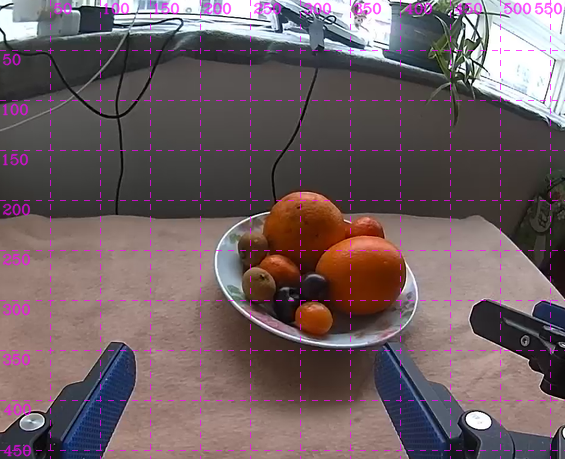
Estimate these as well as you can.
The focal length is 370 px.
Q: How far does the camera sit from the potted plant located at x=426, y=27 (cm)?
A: It's about 52.8 cm away.
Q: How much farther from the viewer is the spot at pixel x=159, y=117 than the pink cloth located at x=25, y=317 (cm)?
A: Roughly 21.9 cm farther from the camera.
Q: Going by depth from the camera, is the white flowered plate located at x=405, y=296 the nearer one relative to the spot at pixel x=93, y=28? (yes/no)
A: Yes
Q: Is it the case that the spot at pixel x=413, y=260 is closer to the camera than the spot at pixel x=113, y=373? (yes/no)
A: No
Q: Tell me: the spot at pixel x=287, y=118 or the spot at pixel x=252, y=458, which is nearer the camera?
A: Going with the spot at pixel x=252, y=458.
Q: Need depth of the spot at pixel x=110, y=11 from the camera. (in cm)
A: 43.0 cm, roughly.
